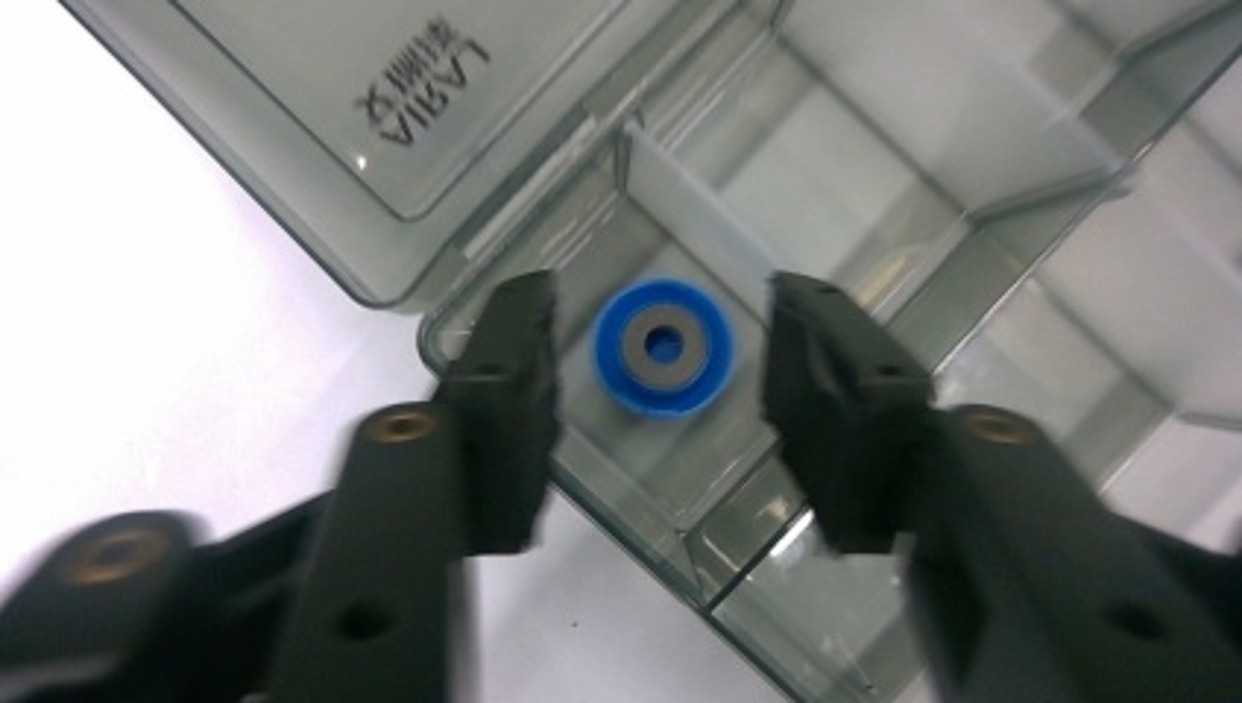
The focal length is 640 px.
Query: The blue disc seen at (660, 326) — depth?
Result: 12.9 centimetres
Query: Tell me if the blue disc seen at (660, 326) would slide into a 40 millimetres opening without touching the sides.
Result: Yes
